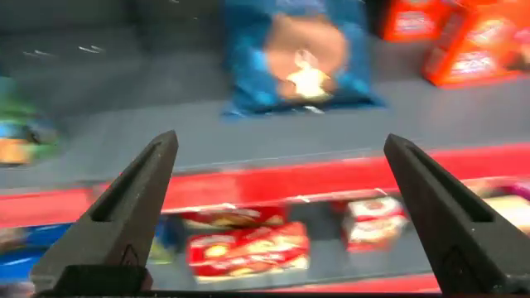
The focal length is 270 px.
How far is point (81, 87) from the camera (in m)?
0.438
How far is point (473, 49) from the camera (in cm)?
34.9
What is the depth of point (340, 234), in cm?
66.9
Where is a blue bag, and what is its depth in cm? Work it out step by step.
Pixel: (299, 58)
Opposite edges: (226, 58), (368, 55)
Size in the image = √((368 - 226)² + (58 - 55)²) = 142 px
Physical size ≈ 17.2 cm
Distance from the camera = focal length × physical size / size in the image = 270 × 17.2 / 142 = 32.7 cm
